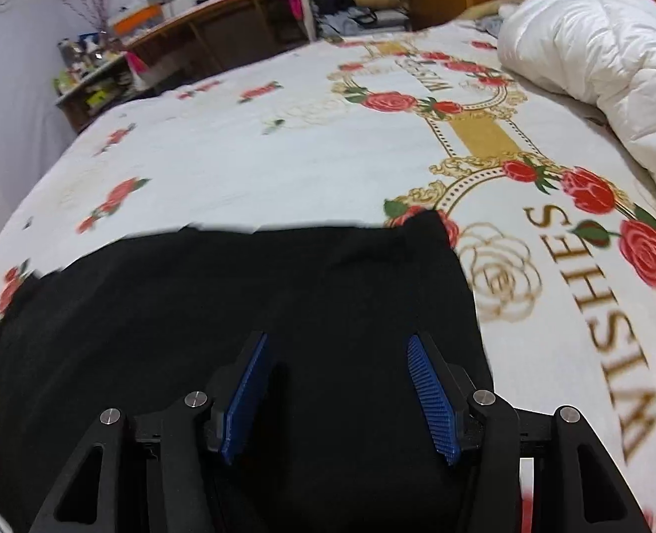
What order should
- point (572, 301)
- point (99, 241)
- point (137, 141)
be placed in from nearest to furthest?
point (572, 301) → point (99, 241) → point (137, 141)

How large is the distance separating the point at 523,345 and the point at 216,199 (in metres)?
0.372

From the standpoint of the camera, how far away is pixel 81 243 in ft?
1.301

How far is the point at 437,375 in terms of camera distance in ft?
0.289

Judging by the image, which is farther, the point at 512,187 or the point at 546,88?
the point at 546,88

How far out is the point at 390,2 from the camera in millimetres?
1100

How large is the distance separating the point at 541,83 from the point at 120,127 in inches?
47.22

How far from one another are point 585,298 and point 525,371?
0.319 ft

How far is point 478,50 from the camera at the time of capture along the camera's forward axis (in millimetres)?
659

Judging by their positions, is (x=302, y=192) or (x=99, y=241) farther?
(x=99, y=241)

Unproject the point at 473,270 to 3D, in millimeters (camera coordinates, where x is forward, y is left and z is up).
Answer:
(239, -123, -3)

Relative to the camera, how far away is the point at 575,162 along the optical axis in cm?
30.3

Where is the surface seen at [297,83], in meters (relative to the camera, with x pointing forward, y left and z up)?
(0.618, 0.075, 0.421)

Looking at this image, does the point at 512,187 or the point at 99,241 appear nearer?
the point at 512,187

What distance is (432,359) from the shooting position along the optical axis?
96 mm

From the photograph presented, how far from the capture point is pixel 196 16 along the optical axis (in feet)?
3.007

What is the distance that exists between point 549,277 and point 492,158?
0.186 meters

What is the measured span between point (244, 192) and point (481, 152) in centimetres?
30.9

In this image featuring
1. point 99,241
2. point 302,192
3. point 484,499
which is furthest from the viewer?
point 99,241

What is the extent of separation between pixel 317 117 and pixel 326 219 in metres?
0.249

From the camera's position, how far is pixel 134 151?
0.587 meters

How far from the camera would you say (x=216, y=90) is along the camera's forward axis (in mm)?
746

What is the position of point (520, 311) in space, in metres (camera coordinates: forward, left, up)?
(0.206, -0.152, -0.036)
